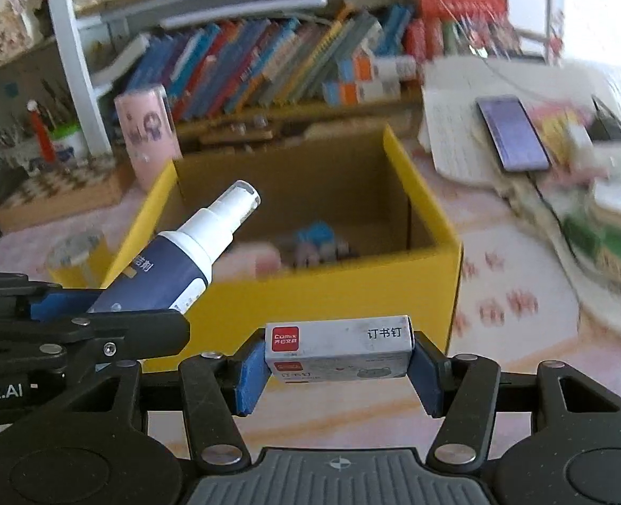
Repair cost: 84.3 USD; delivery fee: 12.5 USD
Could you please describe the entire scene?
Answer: A black gripper holds a small white carton with a red label, and a dark blue bottle with a white top and clear cap appears just above its left side. Behind them, an open yellow box containing a few items stands on a table with a pale patterned covering. Further back are a shelf of books, a pink container with a cartoon figure, a phone and assorted papers.
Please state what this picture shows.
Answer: The picture shows a black gripper holding a small white carton in front of an open yellow box on a cluttered table, with a row of books behind it.
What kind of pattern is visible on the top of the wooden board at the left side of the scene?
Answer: It bears a checkered pattern of light and dark squares.
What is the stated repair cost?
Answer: The stated repair cost is 84.3 USD.
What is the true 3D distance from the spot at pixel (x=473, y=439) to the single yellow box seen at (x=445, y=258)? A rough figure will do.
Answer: About 19 centimetres.
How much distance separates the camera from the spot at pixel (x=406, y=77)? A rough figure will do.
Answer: About 71 centimetres.
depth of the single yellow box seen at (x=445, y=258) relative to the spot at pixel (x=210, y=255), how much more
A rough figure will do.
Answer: About 6 centimetres.
